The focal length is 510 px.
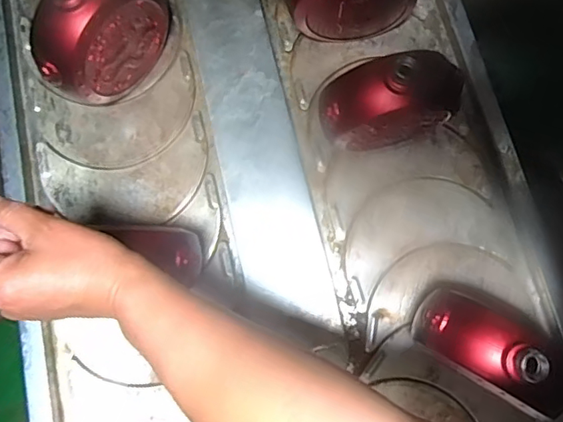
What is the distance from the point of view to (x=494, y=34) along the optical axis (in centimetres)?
125.6

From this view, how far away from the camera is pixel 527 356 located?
0.369 metres

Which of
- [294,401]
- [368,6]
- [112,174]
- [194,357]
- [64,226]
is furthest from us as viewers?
[112,174]

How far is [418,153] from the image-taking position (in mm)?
557

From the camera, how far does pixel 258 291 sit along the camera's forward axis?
53.0 centimetres

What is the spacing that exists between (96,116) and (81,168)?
0.202ft

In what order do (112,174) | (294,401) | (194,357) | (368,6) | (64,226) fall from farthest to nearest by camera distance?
1. (112,174)
2. (368,6)
3. (64,226)
4. (194,357)
5. (294,401)

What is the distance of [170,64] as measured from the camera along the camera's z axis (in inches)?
23.11

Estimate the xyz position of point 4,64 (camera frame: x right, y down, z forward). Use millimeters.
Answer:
(-305, -165, 592)

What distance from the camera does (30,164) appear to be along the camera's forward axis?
1.903 feet

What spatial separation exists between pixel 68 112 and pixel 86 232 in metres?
0.278

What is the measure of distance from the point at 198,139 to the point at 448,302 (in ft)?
1.037

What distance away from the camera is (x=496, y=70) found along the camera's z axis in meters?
1.325

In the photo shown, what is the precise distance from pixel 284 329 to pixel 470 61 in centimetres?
36.1

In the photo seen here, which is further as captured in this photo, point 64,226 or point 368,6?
point 368,6

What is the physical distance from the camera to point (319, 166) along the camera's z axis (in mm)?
561

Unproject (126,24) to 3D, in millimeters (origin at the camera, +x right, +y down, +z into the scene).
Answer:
(-150, -183, 505)

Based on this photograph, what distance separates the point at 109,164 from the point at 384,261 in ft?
1.039

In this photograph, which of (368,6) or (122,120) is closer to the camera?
(368,6)

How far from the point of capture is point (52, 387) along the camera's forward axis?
0.542 metres

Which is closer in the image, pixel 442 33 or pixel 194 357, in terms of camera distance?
pixel 194 357

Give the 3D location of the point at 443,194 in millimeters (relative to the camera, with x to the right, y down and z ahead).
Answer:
(179, -19, 545)

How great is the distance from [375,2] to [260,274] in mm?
306
